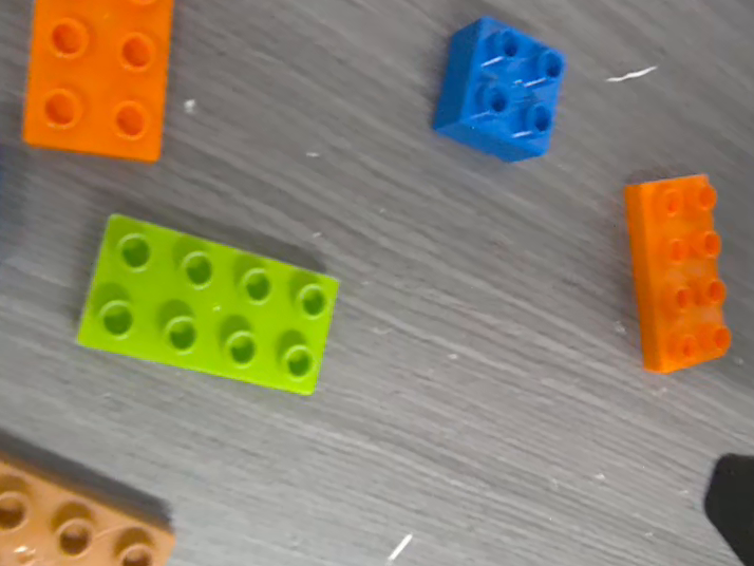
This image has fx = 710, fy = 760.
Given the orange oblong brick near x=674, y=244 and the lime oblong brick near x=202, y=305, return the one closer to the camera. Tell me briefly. Should be the lime oblong brick.
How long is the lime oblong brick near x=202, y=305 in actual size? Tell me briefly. Around 63 millimeters long.
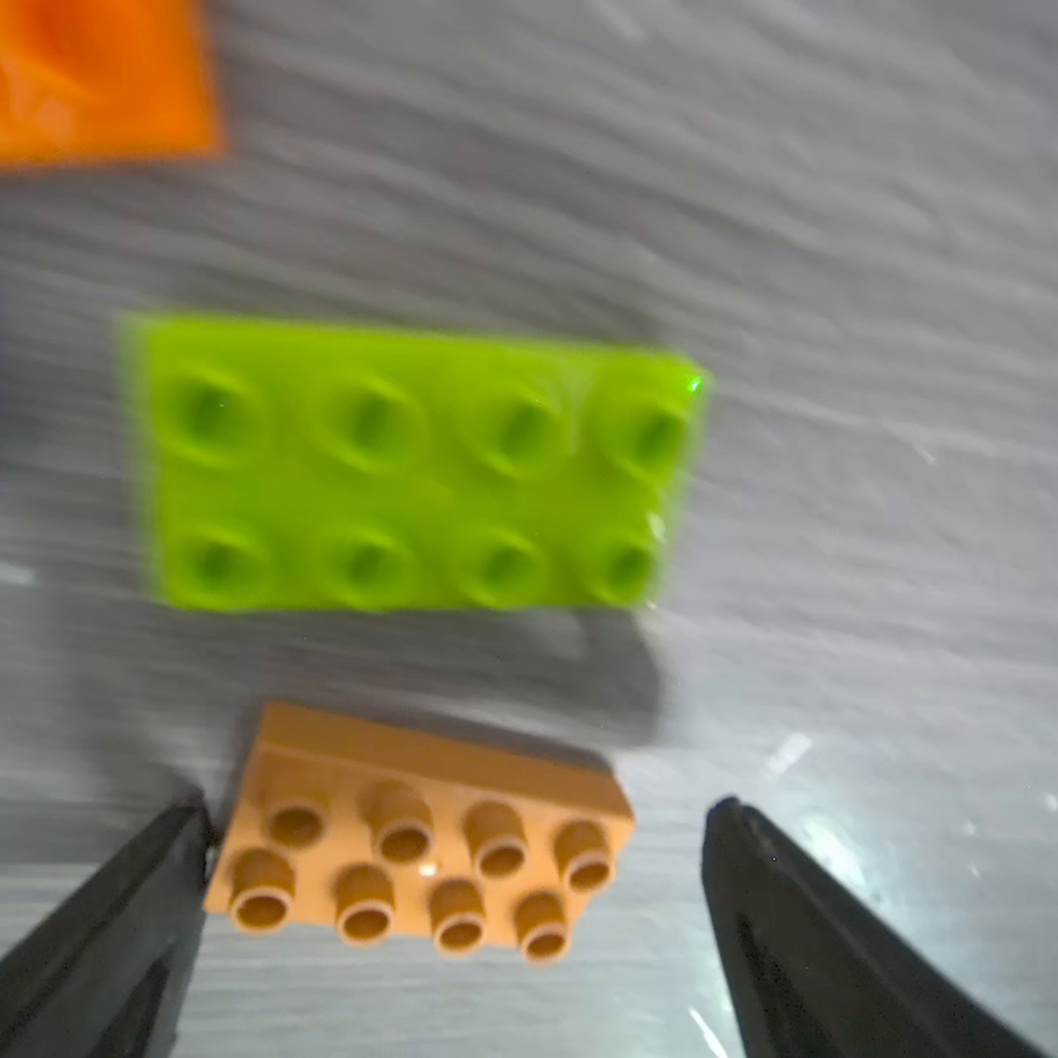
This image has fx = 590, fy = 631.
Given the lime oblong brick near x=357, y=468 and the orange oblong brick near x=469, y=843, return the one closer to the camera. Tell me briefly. Should be the lime oblong brick.
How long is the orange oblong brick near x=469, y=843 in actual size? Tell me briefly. Around 63 millimeters long.
